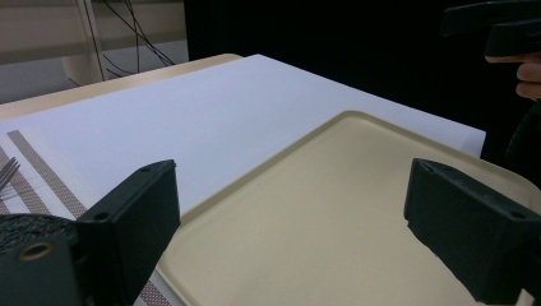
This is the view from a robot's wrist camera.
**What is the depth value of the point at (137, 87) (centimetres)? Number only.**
47.3

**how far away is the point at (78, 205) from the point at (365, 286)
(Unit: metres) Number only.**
0.266

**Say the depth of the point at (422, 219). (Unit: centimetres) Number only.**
8.7

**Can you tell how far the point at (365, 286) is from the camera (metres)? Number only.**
0.223

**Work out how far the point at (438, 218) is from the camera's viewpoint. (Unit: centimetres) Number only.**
8.1

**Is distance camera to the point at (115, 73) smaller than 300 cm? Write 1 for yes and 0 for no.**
1

